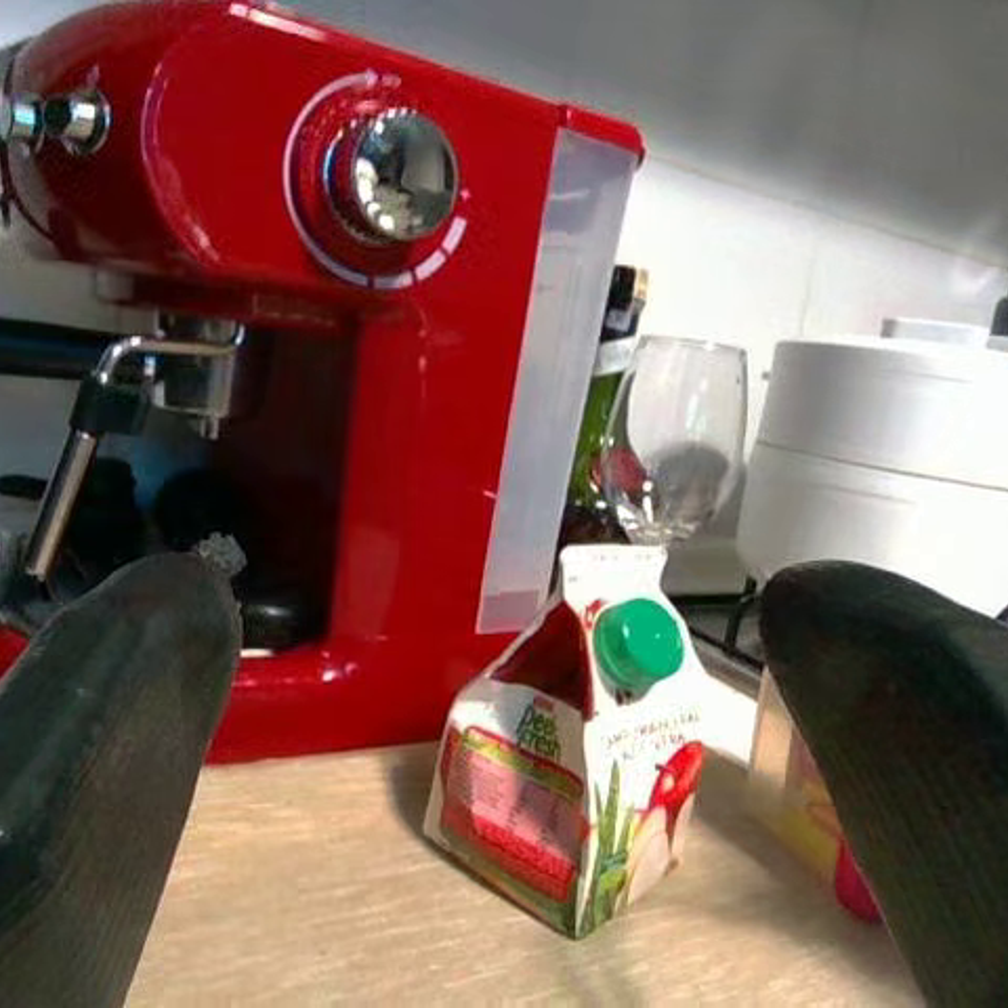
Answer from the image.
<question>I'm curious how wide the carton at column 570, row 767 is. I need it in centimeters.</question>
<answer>Width-wise, the carton at column 570, row 767 comes in at 8.4 centimeters.</answer>
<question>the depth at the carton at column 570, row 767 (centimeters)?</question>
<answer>The carton at column 570, row 767 appears at a camera distance of 26.6 centimeters.</answer>
